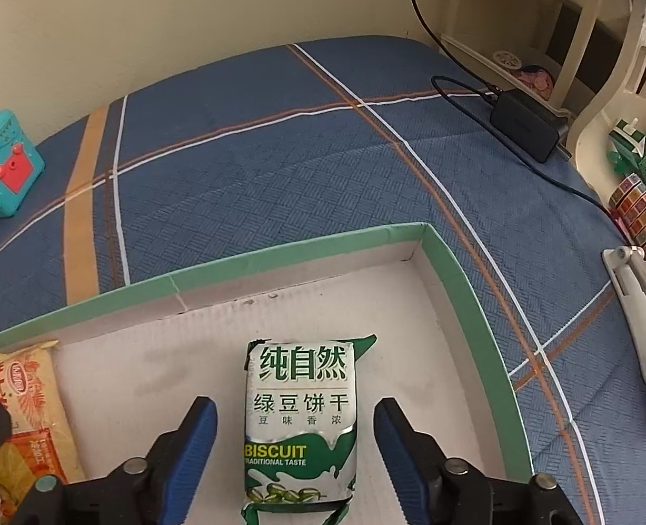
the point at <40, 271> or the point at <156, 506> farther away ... point at <40, 271>
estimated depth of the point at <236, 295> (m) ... 0.153
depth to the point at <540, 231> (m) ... 0.194
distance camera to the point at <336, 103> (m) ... 0.249
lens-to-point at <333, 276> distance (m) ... 0.163
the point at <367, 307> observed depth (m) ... 0.156
